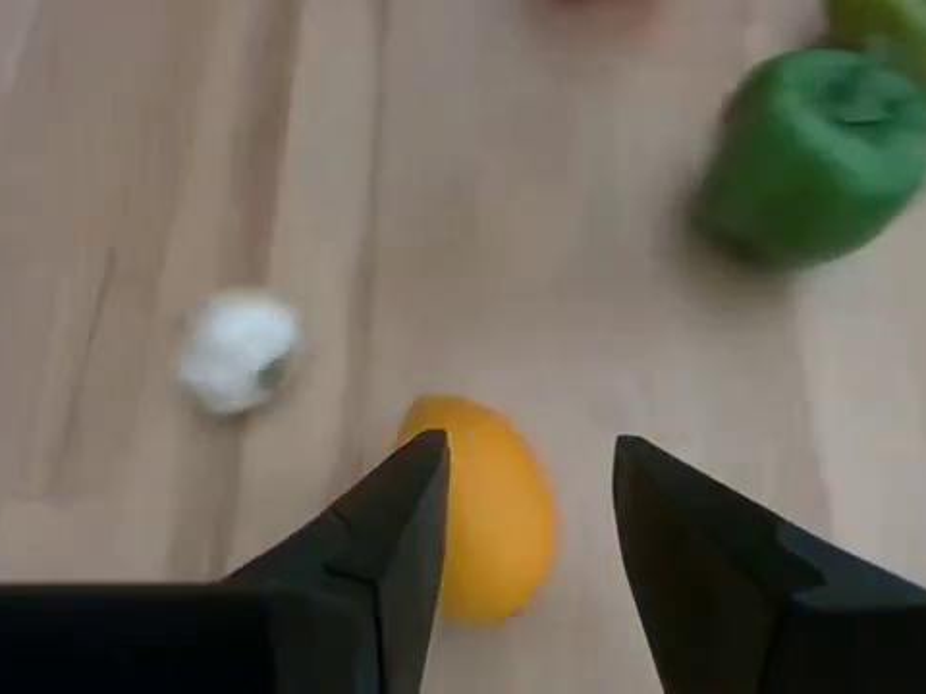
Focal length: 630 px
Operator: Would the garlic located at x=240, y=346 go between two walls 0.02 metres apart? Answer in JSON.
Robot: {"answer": false}
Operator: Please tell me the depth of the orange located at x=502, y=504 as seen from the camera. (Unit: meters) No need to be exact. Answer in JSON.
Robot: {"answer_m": 0.20}
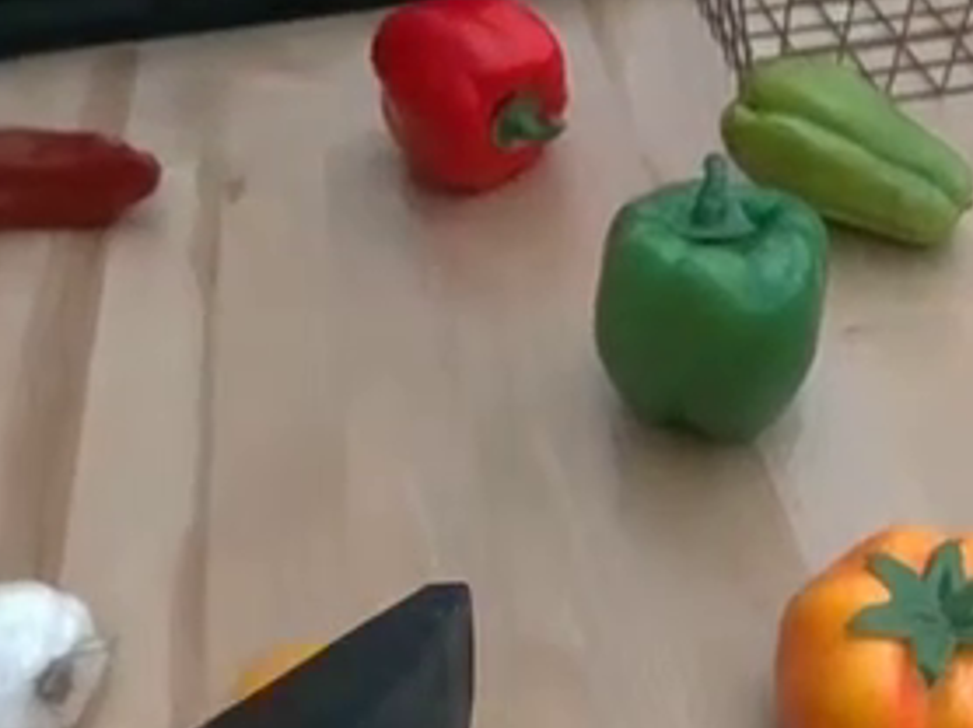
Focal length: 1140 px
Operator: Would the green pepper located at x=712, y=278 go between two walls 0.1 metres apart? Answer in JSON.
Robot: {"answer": true}
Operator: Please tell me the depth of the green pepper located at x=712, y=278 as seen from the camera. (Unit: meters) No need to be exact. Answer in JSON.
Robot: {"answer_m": 0.34}
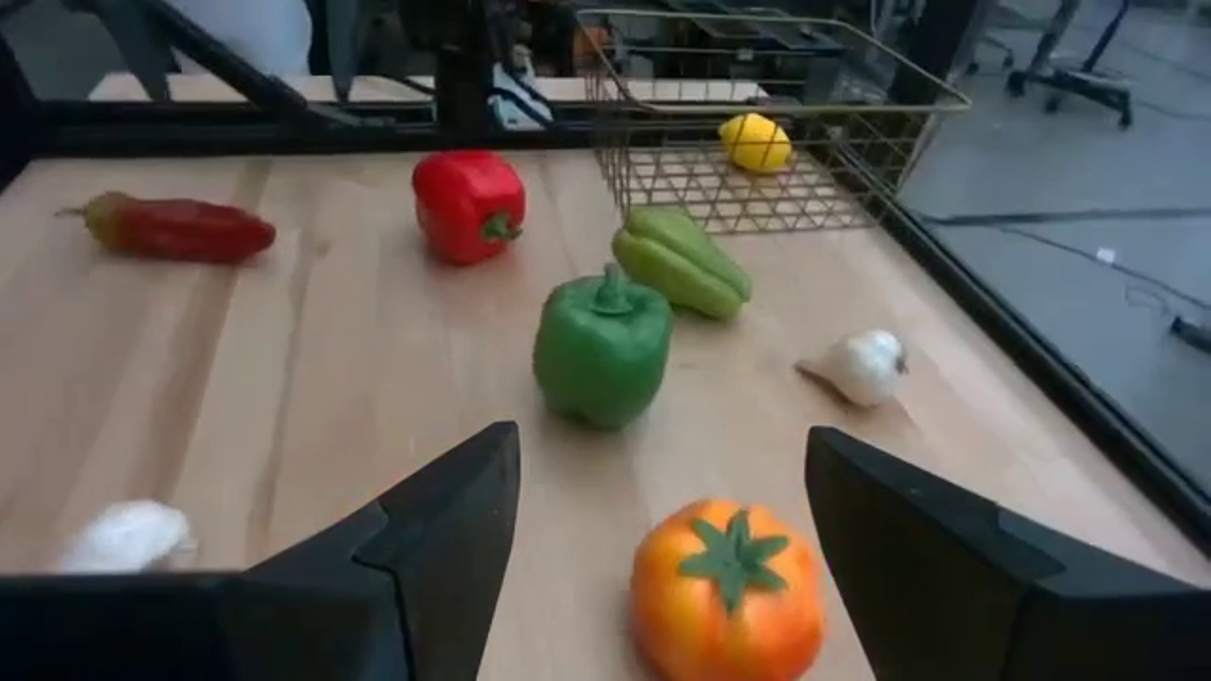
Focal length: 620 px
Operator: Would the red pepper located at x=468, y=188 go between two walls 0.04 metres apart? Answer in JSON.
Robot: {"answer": false}
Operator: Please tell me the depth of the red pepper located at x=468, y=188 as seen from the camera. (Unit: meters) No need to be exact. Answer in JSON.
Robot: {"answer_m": 0.43}
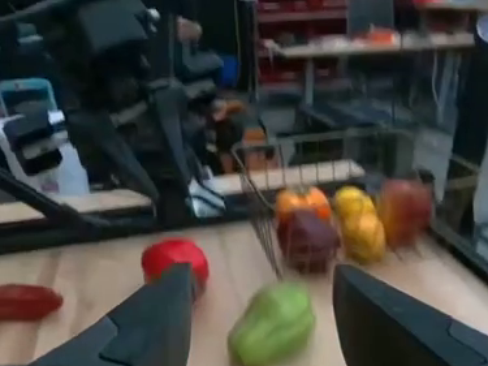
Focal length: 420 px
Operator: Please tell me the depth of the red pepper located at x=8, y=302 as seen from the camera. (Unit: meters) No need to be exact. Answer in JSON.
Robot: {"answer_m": 0.50}
